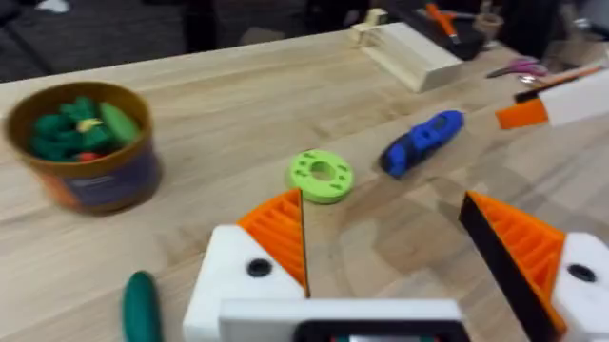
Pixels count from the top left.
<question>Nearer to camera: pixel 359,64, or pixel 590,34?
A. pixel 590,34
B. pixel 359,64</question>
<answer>B</answer>
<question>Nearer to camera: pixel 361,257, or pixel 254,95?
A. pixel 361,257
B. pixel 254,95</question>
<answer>A</answer>
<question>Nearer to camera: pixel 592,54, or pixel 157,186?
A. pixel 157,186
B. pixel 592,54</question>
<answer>A</answer>
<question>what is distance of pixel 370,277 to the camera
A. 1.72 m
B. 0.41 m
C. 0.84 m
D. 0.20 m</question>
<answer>B</answer>
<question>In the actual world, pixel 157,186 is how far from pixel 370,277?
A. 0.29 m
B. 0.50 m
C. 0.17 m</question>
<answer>A</answer>
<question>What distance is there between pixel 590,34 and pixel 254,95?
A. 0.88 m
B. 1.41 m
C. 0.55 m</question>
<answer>B</answer>
